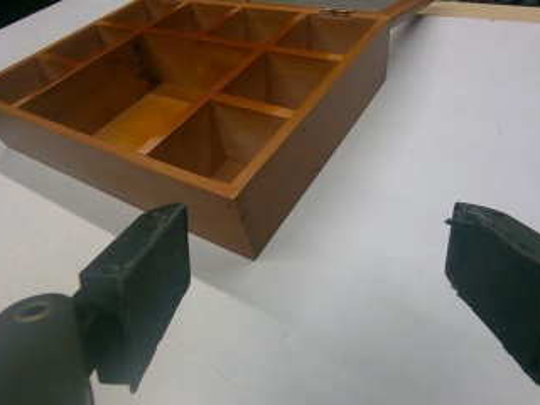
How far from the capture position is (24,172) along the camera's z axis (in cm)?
28.8

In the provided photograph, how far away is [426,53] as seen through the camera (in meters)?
0.312

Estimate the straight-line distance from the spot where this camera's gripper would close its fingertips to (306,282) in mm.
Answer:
82

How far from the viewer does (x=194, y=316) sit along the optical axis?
18.3 centimetres

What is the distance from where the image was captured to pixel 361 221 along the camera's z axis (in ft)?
0.673

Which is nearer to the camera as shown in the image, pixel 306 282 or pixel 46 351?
pixel 46 351

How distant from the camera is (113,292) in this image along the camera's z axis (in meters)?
0.066

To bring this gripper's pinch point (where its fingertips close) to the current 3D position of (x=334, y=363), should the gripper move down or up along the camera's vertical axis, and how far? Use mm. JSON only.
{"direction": "down", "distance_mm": 63}

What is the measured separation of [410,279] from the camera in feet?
0.581

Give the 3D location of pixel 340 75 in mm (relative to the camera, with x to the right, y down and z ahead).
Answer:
(42, -76, 216)

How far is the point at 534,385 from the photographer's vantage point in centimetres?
13.9

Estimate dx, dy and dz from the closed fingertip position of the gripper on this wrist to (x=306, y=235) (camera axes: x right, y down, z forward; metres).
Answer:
(0.007, 0.012, 0.093)

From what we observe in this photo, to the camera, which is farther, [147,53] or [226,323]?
[147,53]

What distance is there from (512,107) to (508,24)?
0.129 metres

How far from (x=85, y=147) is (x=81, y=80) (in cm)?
9.9

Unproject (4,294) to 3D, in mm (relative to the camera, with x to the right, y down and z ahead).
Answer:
(-150, 52, 212)

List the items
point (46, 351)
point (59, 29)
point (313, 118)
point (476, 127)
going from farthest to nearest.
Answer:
1. point (59, 29)
2. point (476, 127)
3. point (313, 118)
4. point (46, 351)

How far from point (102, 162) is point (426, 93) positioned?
0.761 feet

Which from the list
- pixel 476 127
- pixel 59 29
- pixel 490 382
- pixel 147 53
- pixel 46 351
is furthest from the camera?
pixel 59 29

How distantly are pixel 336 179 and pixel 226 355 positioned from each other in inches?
4.78

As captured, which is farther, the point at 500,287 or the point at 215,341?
the point at 215,341

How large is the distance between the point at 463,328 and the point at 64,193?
0.260m

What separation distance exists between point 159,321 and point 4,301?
18.0 cm

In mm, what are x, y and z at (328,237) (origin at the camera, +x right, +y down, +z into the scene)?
(32, 19, 202)

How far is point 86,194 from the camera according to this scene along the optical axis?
0.259 meters

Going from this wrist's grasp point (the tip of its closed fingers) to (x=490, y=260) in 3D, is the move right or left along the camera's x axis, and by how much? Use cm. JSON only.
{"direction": "right", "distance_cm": 3.5}

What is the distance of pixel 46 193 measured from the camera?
267 mm
